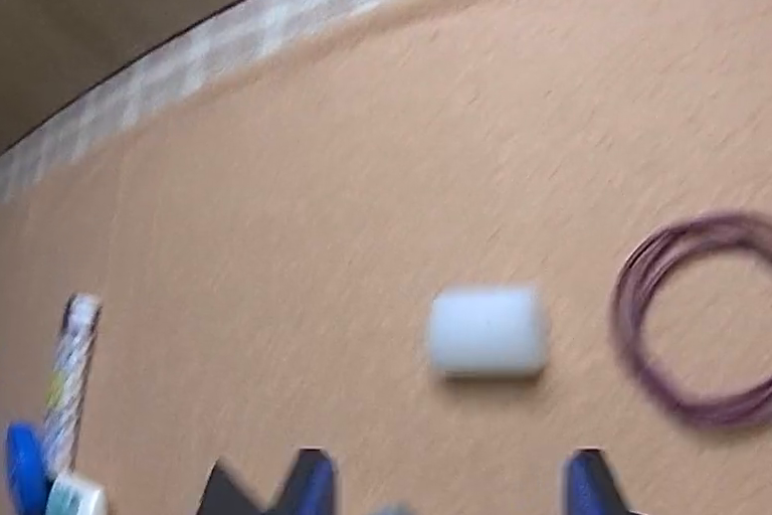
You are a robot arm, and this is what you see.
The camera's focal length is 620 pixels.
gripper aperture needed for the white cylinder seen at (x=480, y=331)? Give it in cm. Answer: 3.1cm
